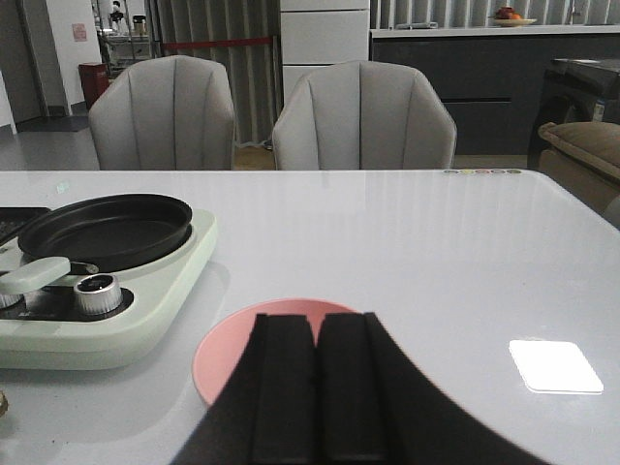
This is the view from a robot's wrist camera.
depth of the pink bowl at (228, 354): 0.354 meters
depth of the spot at (137, 198): 0.568 meters
depth of the spot at (156, 145): 1.643 meters
depth of the spot at (85, 366): 0.367 meters
